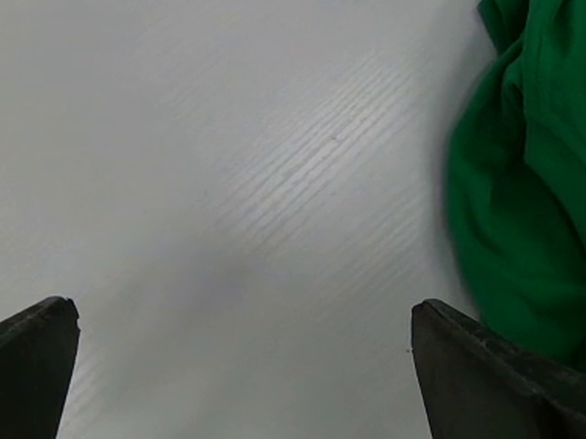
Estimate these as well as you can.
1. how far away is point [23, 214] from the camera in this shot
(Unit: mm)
275 mm
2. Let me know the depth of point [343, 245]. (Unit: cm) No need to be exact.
31 cm
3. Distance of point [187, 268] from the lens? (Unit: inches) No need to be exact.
11 in
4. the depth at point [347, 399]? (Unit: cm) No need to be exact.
30 cm
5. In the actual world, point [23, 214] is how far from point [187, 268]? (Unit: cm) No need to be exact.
8 cm
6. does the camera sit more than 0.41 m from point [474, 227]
nope
